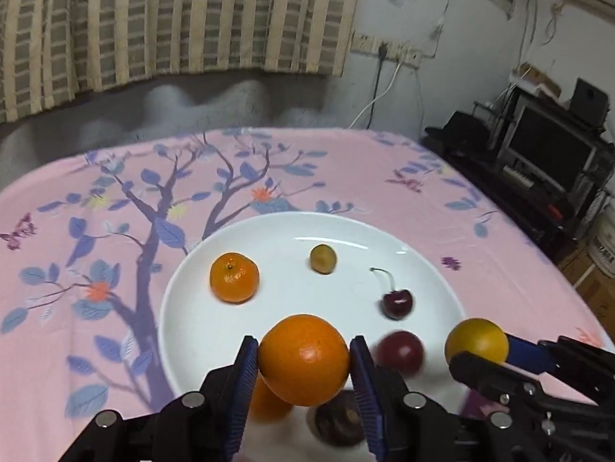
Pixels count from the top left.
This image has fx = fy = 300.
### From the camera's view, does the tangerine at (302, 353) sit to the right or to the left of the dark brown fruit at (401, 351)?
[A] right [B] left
[B] left

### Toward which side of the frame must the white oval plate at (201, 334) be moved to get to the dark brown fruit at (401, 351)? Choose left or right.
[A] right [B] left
[A] right

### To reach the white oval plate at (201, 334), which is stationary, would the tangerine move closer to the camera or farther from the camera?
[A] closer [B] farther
[B] farther

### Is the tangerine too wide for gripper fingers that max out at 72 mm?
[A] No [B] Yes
[A] No

